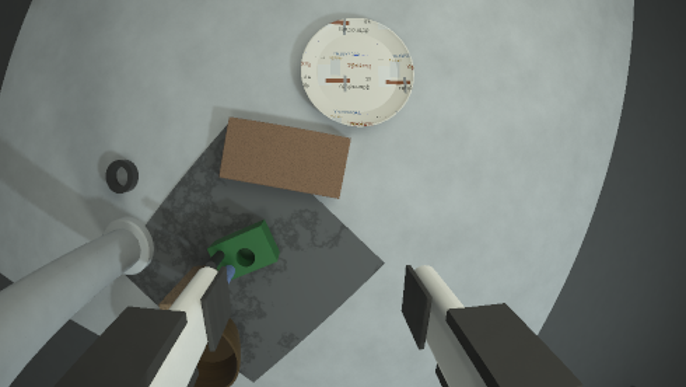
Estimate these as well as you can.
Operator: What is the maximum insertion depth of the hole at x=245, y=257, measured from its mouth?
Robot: 29 mm
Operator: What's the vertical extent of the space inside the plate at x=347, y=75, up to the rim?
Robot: 10 mm
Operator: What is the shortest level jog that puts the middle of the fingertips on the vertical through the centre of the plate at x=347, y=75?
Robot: 185 mm
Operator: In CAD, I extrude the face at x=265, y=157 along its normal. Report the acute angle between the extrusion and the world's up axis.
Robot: 0 degrees
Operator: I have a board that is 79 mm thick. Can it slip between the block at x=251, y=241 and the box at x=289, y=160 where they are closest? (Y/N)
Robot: N
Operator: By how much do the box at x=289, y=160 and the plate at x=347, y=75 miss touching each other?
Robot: 17 mm
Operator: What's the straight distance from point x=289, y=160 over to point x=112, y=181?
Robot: 274 mm
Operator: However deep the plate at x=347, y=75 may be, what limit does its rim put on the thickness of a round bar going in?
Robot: 156 mm
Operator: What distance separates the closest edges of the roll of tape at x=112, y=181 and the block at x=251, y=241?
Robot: 151 mm
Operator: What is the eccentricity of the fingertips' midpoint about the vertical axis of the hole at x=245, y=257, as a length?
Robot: 119 mm
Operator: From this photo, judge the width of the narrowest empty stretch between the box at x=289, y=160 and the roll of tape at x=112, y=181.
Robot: 137 mm
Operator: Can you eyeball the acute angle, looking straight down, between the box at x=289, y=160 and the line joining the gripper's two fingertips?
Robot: 11 degrees
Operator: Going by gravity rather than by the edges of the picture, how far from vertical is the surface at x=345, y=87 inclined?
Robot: 90 degrees
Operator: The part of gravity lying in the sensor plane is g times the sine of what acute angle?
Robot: 9 degrees
